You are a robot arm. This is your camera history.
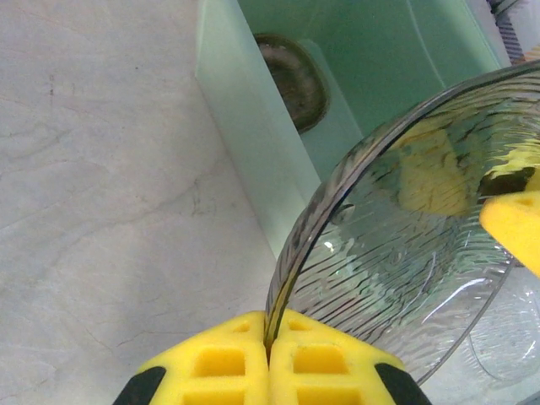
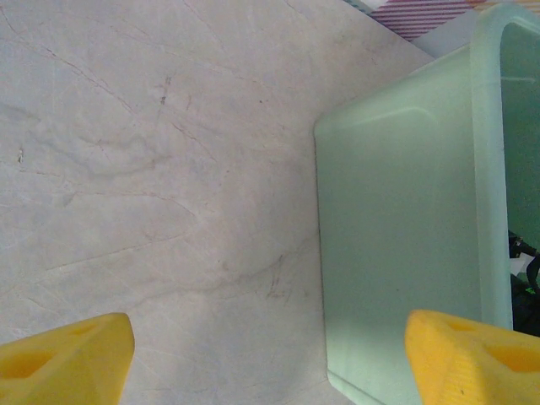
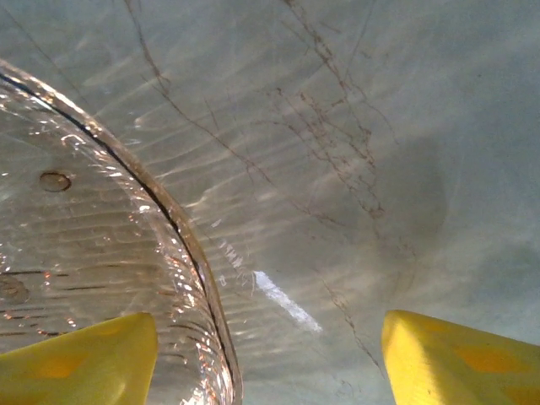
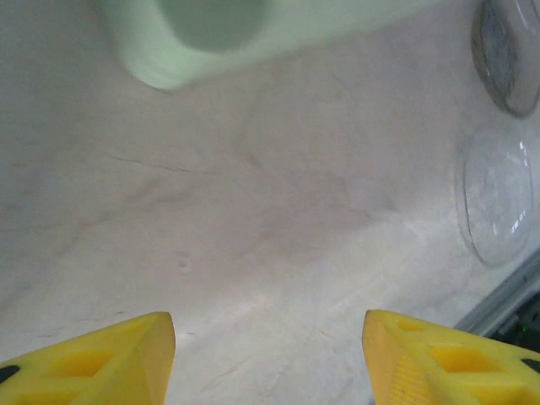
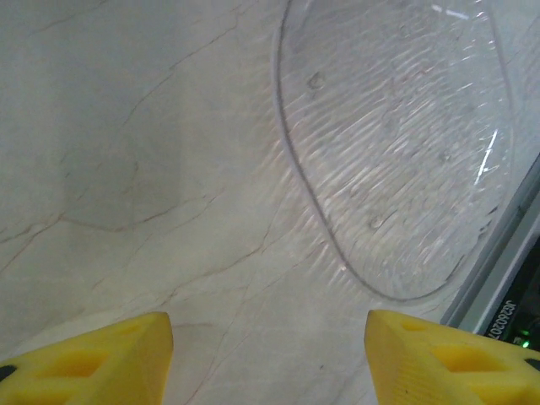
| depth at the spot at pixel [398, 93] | 16 cm |
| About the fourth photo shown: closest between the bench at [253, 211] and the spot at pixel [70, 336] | The spot at pixel [70, 336] |
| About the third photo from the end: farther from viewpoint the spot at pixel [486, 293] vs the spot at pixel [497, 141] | The spot at pixel [486, 293] |
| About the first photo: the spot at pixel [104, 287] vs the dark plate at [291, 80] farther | The dark plate at [291, 80] |
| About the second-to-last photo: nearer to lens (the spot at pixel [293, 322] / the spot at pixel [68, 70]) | The spot at pixel [68, 70] |
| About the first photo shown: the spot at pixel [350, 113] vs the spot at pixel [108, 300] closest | The spot at pixel [108, 300] |
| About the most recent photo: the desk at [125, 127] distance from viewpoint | 9 cm |
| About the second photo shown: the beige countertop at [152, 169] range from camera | 28 cm |
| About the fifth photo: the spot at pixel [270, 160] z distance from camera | 12 cm |
